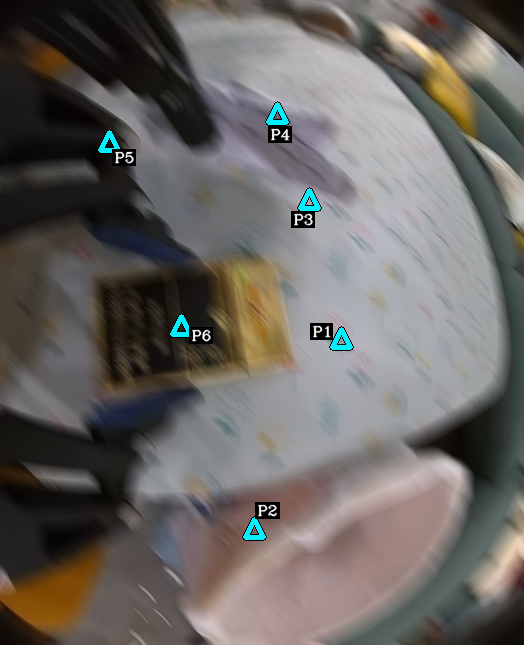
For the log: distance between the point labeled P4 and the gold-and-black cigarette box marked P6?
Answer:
about 4.4 inches
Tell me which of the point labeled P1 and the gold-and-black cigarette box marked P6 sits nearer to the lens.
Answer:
the gold-and-black cigarette box marked P6
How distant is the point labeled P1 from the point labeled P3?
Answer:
about 3.9 inches
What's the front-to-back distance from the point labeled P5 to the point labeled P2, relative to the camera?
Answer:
about 2.3 inches
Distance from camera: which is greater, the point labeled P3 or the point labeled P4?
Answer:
the point labeled P3
